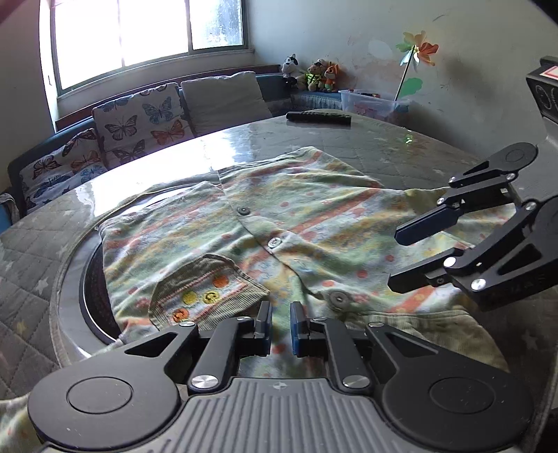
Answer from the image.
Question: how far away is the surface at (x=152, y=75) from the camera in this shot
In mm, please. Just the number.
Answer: 1806

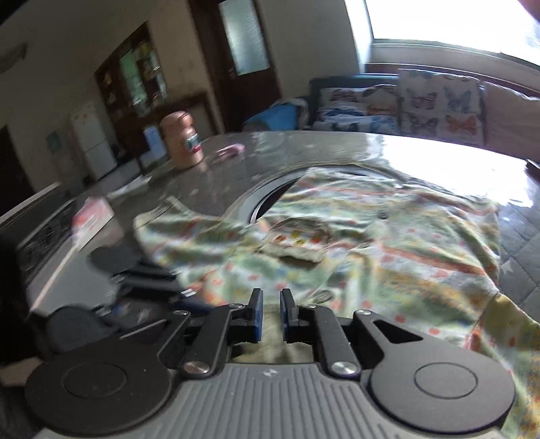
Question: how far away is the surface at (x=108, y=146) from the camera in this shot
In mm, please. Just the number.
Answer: 3776

